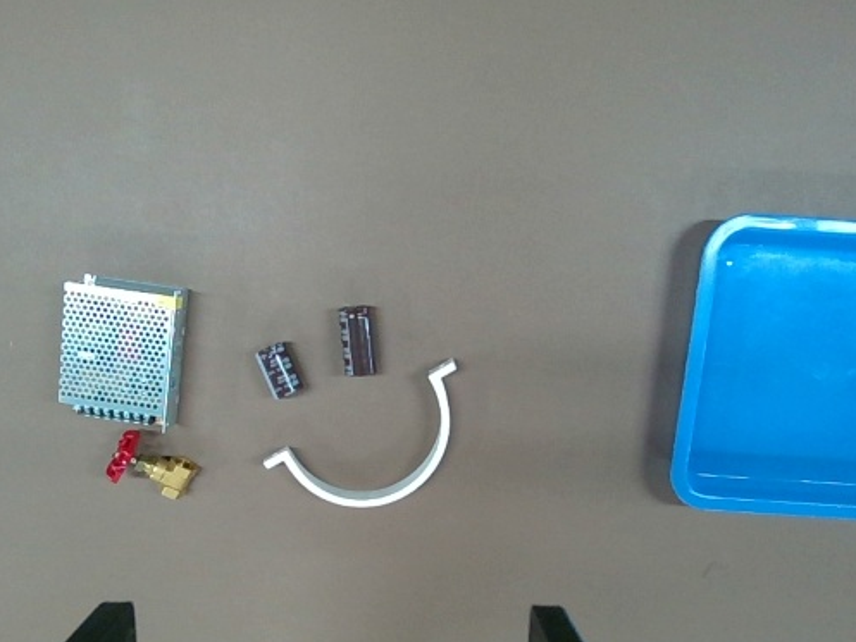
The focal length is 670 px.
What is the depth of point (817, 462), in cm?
62.8
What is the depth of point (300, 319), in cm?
61.6
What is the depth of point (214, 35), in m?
0.573
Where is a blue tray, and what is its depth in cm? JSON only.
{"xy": [800, 415], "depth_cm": 62.1}
